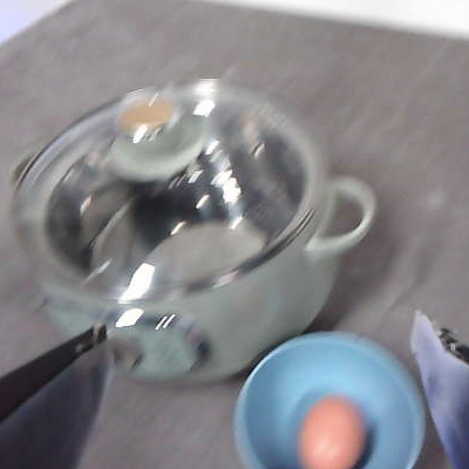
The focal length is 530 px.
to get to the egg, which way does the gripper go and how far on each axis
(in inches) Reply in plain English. To get to the egg: 1.7 in right, 7.2 in down and 6.7 in forward.
